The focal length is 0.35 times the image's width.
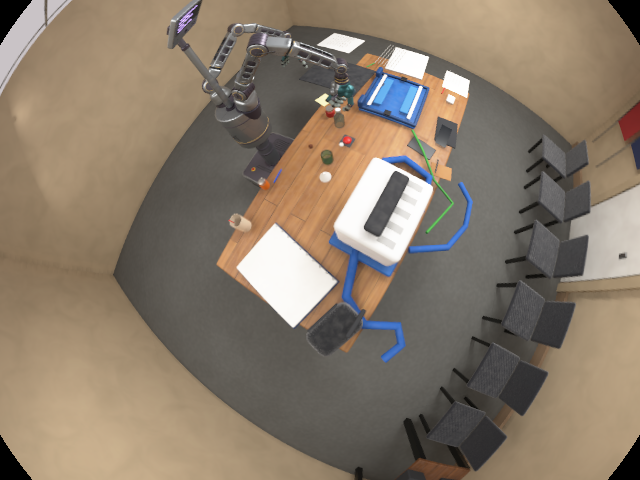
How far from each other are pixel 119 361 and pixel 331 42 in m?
4.502

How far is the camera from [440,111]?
1.635 meters

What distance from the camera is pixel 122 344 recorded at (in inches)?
71.79

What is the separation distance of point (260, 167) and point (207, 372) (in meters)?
2.591

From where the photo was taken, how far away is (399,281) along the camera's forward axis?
7.081 feet

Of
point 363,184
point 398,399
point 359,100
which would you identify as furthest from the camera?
point 398,399

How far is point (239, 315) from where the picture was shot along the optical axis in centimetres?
234.6

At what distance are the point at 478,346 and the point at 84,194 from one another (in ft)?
17.537

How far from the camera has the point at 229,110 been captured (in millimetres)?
1410

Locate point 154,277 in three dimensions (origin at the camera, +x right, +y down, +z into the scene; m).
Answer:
(-2.403, 0.544, 2.636)

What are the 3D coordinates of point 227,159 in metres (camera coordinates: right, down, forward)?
(-1.257, -1.094, 2.760)

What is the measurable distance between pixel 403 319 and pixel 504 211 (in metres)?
1.799

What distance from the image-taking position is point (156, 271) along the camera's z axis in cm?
264.6

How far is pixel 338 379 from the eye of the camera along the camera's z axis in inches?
81.07

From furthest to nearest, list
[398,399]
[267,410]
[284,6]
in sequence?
[284,6] > [267,410] > [398,399]

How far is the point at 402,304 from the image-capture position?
2.111 m

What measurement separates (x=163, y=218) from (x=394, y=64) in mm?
3604

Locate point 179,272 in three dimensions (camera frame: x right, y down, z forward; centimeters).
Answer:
(-186.1, 43.1, 257.3)

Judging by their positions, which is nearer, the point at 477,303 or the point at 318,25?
the point at 477,303

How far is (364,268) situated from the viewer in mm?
1506

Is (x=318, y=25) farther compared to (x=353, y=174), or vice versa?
(x=318, y=25)

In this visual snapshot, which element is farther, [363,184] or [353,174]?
[353,174]

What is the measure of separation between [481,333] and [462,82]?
2739 mm
